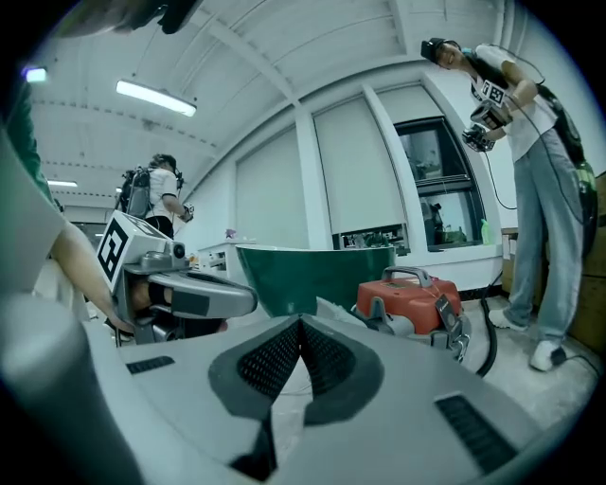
Estimate depth: the point at (284, 243). 1.90 meters
What is the distance between the camera and the point at (418, 218)? 0.98 meters
Let me know the depth of the point at (248, 151). 2.35 meters
